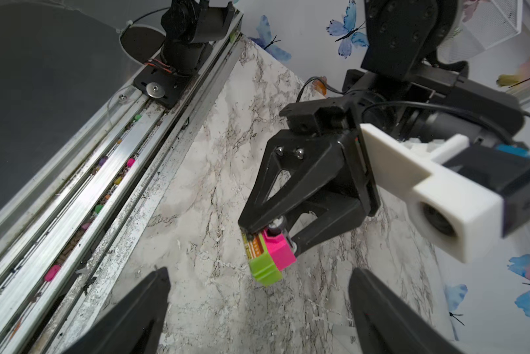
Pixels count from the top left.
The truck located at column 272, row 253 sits 4 cm from the gripper's fingertips.
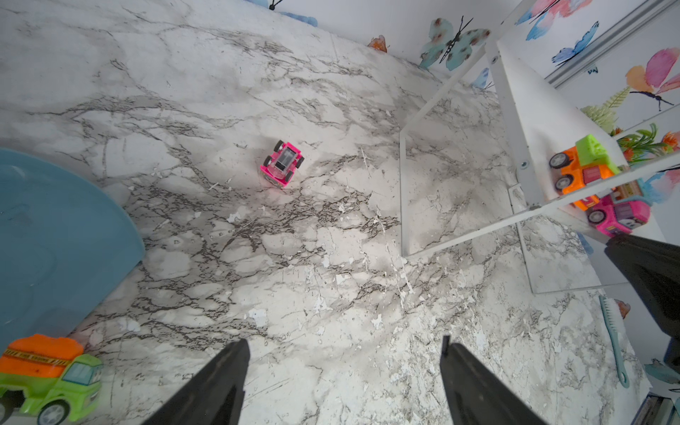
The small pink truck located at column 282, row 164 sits 19 cm from the gripper's fingertips.
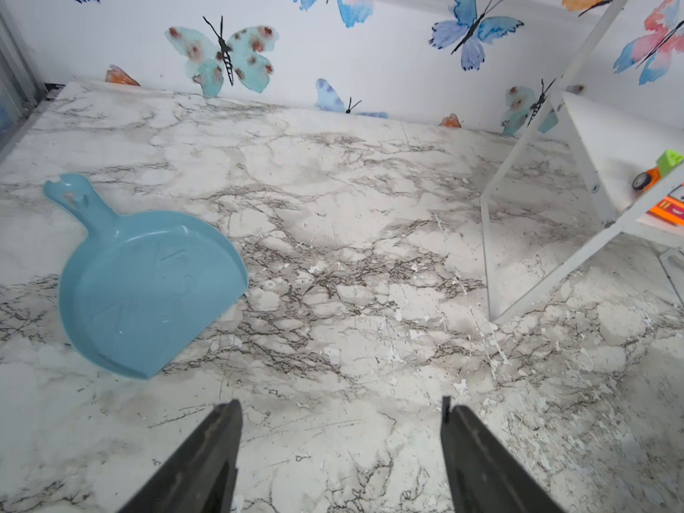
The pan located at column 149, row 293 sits 26 cm from the gripper's fingertips.
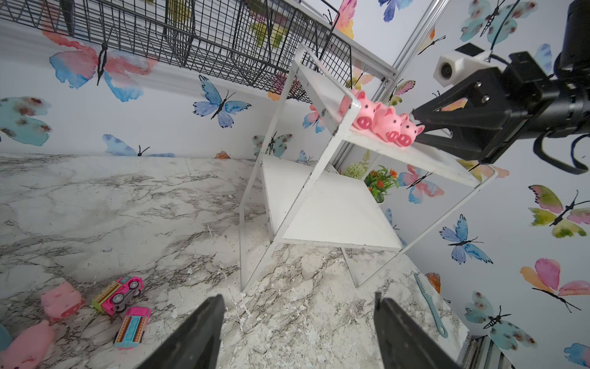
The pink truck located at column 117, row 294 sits 32 cm from the gripper's fingertips.
